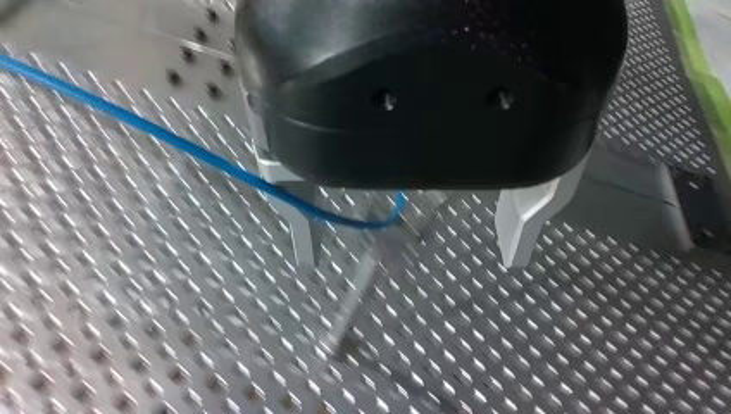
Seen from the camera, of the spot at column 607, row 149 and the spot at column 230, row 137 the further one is the spot at column 607, row 149.
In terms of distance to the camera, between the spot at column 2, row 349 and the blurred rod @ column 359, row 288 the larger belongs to the blurred rod @ column 359, row 288.
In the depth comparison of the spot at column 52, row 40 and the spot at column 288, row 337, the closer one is the spot at column 288, row 337.
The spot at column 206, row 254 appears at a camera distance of 32.3 centimetres.
